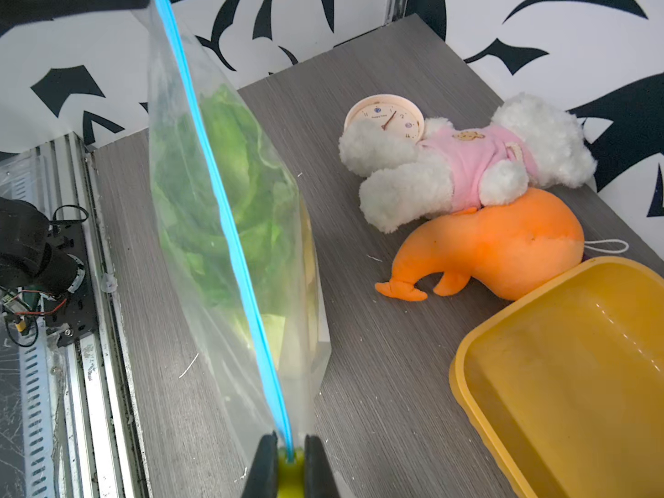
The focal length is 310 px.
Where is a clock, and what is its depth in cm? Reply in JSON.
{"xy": [392, 111], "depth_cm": 49.5}
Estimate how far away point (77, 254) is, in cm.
49.0
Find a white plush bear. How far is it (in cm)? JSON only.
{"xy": [465, 170], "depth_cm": 36.6}
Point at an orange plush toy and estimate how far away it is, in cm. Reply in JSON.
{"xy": [510, 246], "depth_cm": 33.1}
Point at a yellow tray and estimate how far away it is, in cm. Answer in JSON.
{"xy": [602, 385], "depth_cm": 34.5}
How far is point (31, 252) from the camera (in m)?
0.378
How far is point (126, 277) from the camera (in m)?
0.475
